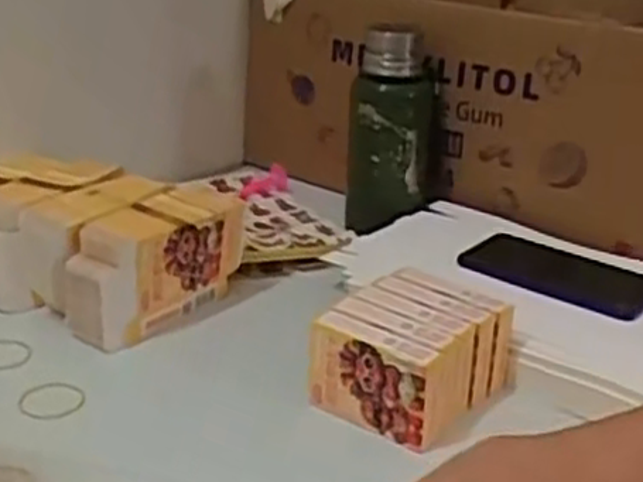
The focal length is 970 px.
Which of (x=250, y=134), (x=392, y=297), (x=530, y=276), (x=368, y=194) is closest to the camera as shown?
(x=392, y=297)

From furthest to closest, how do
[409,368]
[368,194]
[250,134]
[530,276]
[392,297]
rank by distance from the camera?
1. [250,134]
2. [368,194]
3. [530,276]
4. [392,297]
5. [409,368]

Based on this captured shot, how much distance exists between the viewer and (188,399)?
704mm

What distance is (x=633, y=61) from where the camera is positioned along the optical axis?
2.966ft

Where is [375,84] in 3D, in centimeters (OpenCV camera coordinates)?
(5.2, -15.2, 93.7)

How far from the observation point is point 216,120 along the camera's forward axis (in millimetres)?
1201

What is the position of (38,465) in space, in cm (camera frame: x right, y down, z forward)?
(-17.4, 13.8, 59.5)

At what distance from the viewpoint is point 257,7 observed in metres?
1.099

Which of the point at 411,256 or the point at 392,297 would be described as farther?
the point at 411,256

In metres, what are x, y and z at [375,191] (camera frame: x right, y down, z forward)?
(0.054, -0.050, 0.973)

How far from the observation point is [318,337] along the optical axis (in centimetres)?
65.3

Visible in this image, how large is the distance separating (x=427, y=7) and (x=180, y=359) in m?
0.459

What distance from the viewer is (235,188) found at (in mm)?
1121

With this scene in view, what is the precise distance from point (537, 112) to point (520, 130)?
27 millimetres

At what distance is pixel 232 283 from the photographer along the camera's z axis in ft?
2.863

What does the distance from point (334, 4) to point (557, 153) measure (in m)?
0.283

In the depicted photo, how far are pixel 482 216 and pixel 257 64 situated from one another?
348 millimetres

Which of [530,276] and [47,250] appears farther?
[530,276]

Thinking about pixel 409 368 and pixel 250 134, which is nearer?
pixel 409 368

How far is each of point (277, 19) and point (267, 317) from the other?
1.352ft

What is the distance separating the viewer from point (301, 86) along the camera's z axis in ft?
3.648

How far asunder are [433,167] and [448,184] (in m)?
0.028

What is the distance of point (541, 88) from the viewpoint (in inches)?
37.53
